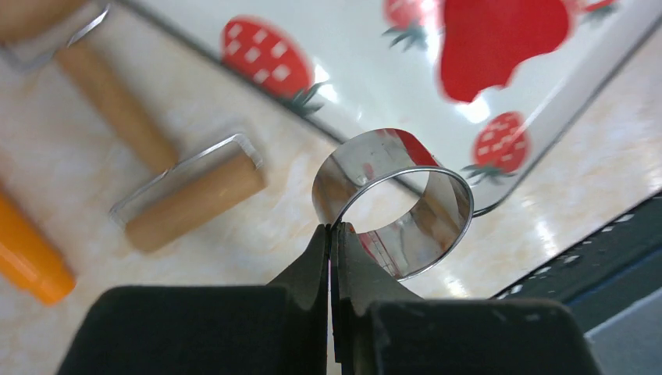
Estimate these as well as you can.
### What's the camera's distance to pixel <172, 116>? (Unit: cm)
24.0 cm

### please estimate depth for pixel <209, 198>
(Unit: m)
0.239 m

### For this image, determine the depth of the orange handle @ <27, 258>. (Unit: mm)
241 mm

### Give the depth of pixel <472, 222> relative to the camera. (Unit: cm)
31.2 cm

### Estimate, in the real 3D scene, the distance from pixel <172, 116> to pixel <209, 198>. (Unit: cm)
6.5 cm

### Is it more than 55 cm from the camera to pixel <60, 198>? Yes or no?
No

